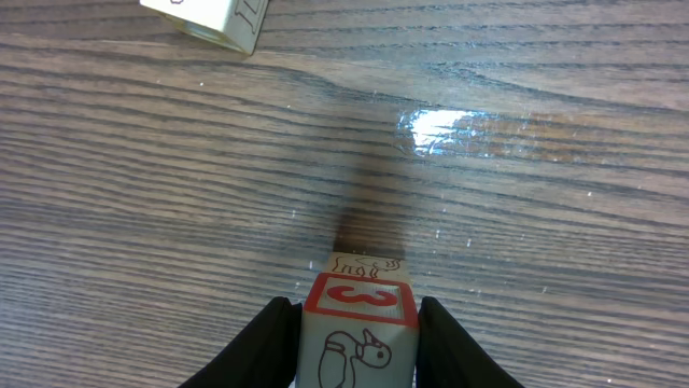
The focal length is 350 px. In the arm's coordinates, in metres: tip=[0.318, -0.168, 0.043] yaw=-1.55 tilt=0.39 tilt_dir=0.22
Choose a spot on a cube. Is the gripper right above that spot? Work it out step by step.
Cube: pixel (360, 321)
Spot straight below the gripper: (342, 318)
Gap right in the image ~ 0.005 m
Gap up in the image ~ 0.004 m
Image right, in the arm's axes = (cos(yaw), sin(yaw)) = (cos(-1.55), sin(-1.55)) = (0.021, -1.000)
Image up, in the arm's axes = (-sin(yaw), cos(yaw)) = (1.000, 0.021)
Move = gap right * image right + gap up * image up = 0.005 * (0.021, -1.000) + 0.004 * (1.000, 0.021) = (0.004, -0.005) m
Target = tip + move = (0.318, -0.168) + (0.004, -0.005) = (0.322, -0.173) m
Length of the move = sqrt(0.004**2 + (-0.005)**2) = 0.006 m
Lined up (within 0.02 m)? 0.006 < 0.02, so yes
